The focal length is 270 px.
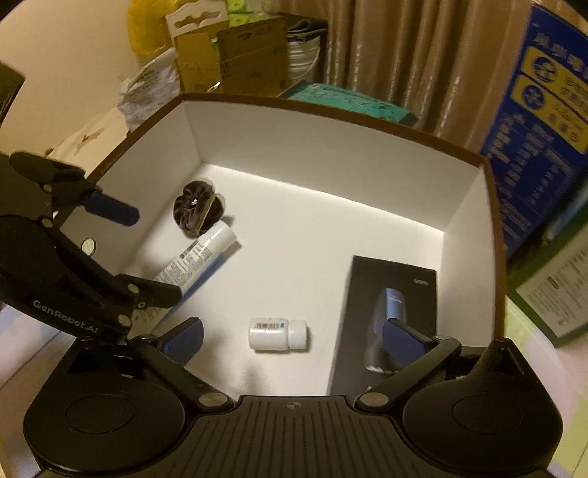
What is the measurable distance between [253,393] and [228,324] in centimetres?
6.6

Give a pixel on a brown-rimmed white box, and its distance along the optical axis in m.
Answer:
[330,154], 0.267 m

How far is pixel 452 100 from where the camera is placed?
34.02 inches

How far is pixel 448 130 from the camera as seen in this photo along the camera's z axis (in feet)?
3.229

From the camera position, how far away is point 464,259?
0.677ft

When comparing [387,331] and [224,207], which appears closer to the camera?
[387,331]

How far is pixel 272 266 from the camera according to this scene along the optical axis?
0.883 feet

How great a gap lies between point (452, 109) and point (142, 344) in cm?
125.8

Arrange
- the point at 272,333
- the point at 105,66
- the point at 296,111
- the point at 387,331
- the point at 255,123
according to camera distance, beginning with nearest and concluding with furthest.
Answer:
the point at 387,331 → the point at 272,333 → the point at 296,111 → the point at 255,123 → the point at 105,66

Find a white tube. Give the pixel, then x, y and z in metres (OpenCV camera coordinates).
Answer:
[198,257], at (-0.089, 0.003, 0.248)

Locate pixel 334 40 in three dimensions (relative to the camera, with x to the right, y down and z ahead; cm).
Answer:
(19.7, -102.5, 101.9)

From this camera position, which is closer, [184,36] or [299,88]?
[299,88]

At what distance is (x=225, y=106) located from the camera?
0.845 feet

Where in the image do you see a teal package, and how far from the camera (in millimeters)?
[349, 99], 362 millimeters

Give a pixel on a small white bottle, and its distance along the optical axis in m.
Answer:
[276,334], 0.212 m

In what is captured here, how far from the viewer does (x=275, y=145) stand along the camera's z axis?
0.282m

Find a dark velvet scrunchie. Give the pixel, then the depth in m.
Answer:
[196,215], 0.256 m

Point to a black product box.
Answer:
(389, 313)

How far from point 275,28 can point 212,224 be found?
1012 mm

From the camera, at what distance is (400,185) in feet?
0.858

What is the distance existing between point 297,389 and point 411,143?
23.5 centimetres

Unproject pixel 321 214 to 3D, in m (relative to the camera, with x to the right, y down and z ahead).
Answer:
(0.031, -0.043, 0.301)

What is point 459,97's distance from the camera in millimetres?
843
